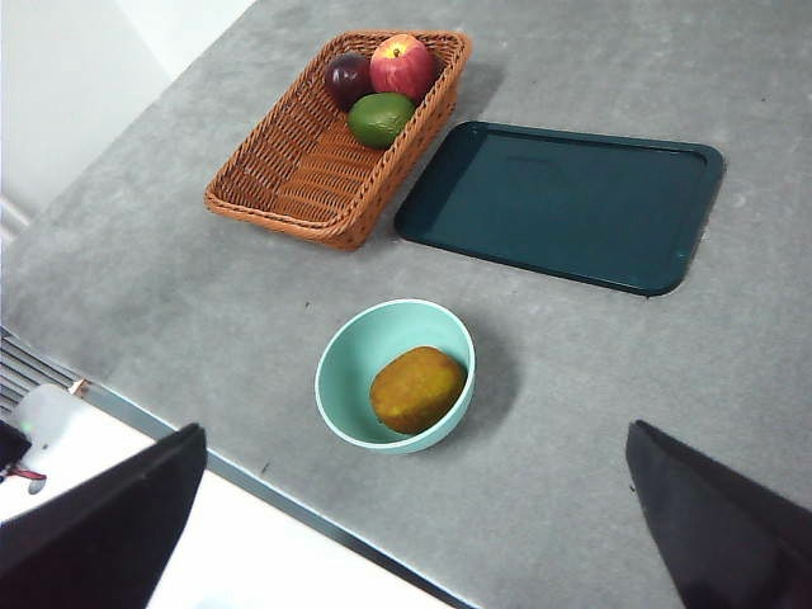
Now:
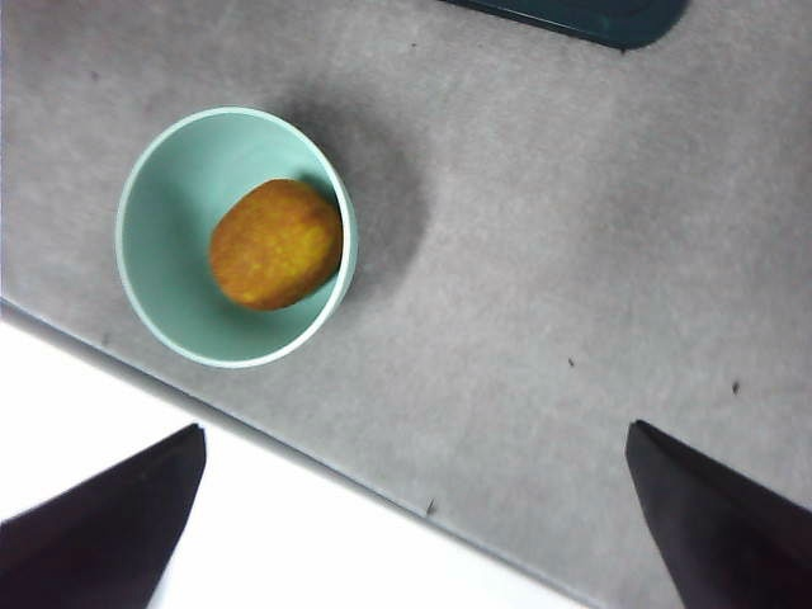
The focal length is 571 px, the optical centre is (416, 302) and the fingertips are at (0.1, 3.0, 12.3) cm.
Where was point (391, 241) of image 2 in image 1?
[493, 400]
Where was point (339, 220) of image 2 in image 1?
[464, 370]
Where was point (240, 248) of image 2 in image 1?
[397, 378]
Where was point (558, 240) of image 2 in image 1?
[614, 402]
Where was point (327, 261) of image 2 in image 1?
[451, 395]
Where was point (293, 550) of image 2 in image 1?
out of view
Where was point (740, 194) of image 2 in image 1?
[739, 375]
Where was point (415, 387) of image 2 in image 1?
[506, 507]
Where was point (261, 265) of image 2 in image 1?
[409, 389]
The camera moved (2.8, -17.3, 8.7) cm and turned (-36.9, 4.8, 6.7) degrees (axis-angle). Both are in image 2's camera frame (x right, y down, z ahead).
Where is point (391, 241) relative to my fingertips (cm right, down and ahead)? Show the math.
Same point in image 1: (493, 400)
Lens distortion: small
Without the rotation = (493, 400) rotated by (36.9, -4.8, -6.7) degrees = (437, 2)
Shift in y = 2 - 241 = -239 px
Pixels from centre = 2 - 302 = -300 px
Depth = (focal length · move down - pixels from centre · move ahead) / shift = (571 · (-17.3) - (-300) · 8.7) / (-239) = (-9878.3 - (-2610)) / (-239) = -7268.3 / (-239) = 30.4 cm
Right of the camera = (x - centre x) · depth / focal length = (391 - 416) · 30.4 / 571 = -1.3 cm
Down from the camera = (y - centre y) · depth / focal length = (241 - 302) · 30.4 / 571 = -3.2 cm
From the fingertips = (right, down, depth) - fingertips = (-1.3, -3.2, 30.4) - (0.1, 3.0, 12.3) = (-1.4, -6.2, 18.1) cm
If I closed now, would that point be between the fingertips? no
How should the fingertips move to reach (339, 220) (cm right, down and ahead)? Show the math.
Same point in image 1: (464, 370)
Lens distortion: small
Without the rotation = (464, 370) rotated by (36.9, -4.8, -6.7) degrees = (402, -32)
Shift in y = -32 - 220 = -252 px
Pixels from centre = -32 - 302 = -334 px
Depth = (focal length · move down - pixels from centre · move ahead) / shift = (571 · (-17.3) - (-334) · 8.7) / (-252) = (-9878.3 - (-2905.8)) / (-252) = -6972.5 / (-252) = 27.7 cm
Right of the camera = (x - centre x) · depth / focal length = (339 - 416) · 27.7 / 571 = -3.7 cm
Down from the camera = (y - centre y) · depth / focal length = (220 - 302) · 27.7 / 571 = -4.0 cm
From the fingertips = (right, down, depth) - fingertips = (-3.7, -4.0, 27.7) - (0.1, 3.0, 12.3) = (-3.8, -7.0, 15.4) cm
If I closed now, would that point be between the fingertips? no
